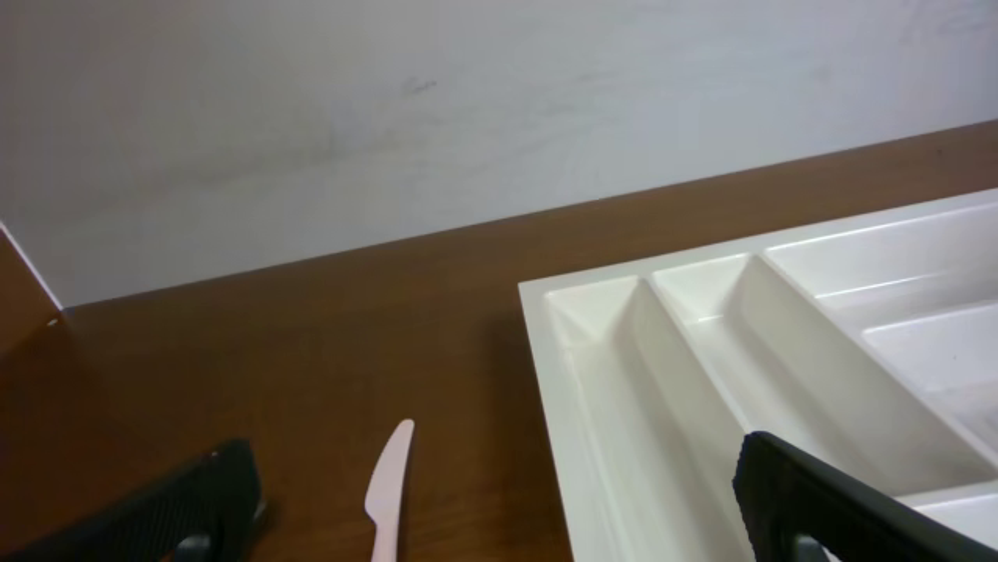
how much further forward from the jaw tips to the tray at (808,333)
~19.6 cm.
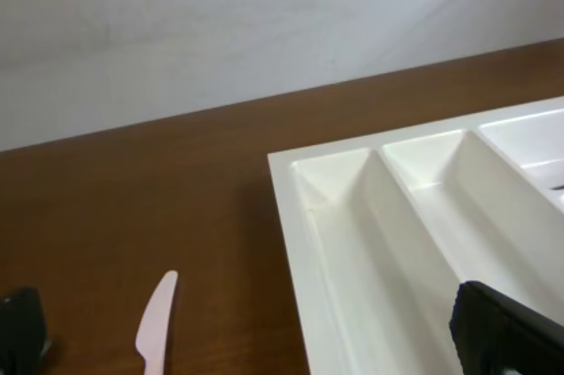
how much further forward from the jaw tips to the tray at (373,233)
~21.5 cm.
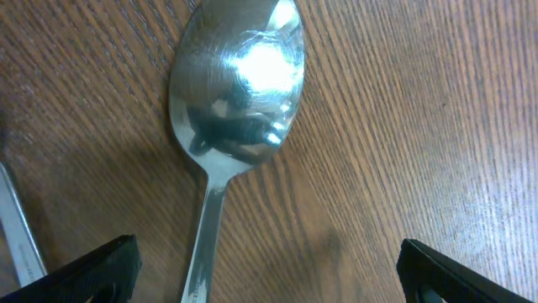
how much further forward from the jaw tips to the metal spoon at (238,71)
~2.2 cm.
